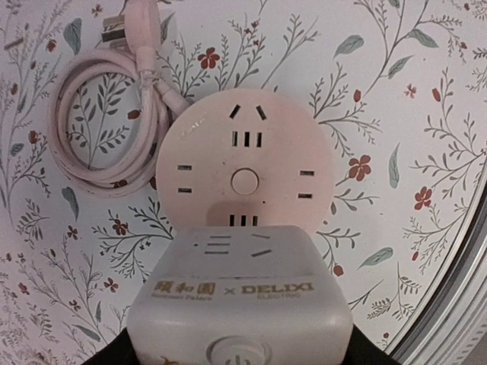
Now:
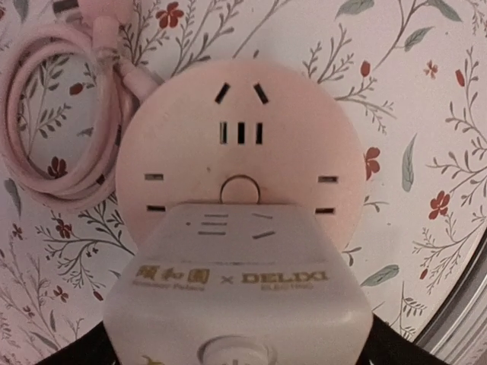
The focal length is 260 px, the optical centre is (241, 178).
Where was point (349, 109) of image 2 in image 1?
[345, 127]
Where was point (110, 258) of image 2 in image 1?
[161, 249]
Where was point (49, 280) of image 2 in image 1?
[100, 274]
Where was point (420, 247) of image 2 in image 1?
[409, 233]
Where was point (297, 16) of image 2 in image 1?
[304, 58]
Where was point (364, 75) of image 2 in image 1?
[356, 101]
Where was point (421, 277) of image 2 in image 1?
[413, 259]
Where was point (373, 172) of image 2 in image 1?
[365, 174]
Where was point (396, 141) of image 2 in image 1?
[383, 149]
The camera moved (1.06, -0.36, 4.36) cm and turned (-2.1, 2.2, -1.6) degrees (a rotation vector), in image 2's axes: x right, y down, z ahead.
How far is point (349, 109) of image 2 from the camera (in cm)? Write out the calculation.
Match in image 1: (345, 127)
Lens distortion: too large to triangulate
Depth ≈ 11.6 cm
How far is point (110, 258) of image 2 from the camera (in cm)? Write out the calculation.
Match in image 1: (161, 249)
Lens distortion: too large to triangulate
Depth ≈ 13.6 cm
